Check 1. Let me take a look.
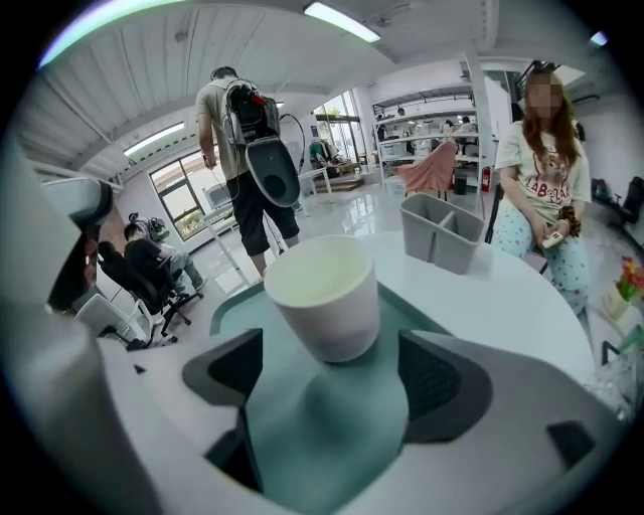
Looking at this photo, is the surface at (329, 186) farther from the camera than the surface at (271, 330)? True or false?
True

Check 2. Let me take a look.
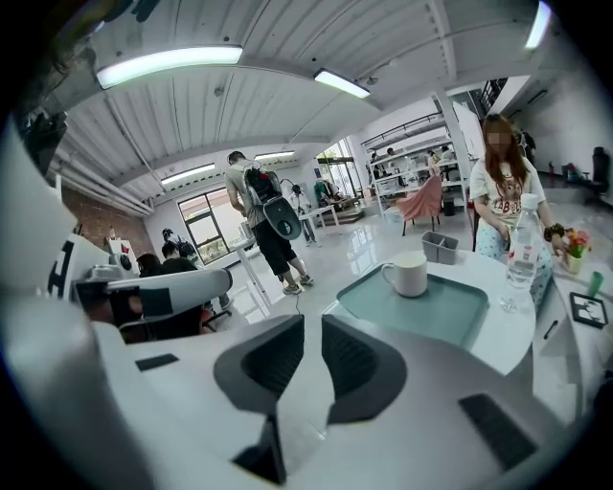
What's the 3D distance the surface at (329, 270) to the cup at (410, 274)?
Estimated: 5.9 feet.

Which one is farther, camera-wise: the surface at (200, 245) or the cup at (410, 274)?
That would be the surface at (200, 245).

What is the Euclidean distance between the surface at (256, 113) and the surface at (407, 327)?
About 10.4 feet apart.

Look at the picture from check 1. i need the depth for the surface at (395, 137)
Around 7.8 feet.

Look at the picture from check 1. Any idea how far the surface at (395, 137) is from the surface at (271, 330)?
11.7 feet

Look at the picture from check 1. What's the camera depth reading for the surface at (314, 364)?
Looks like 0.4 feet.

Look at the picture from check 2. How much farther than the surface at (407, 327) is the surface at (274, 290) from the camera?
Around 5.9 feet, I think.

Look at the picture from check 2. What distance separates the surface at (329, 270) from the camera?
6.7 feet or so.

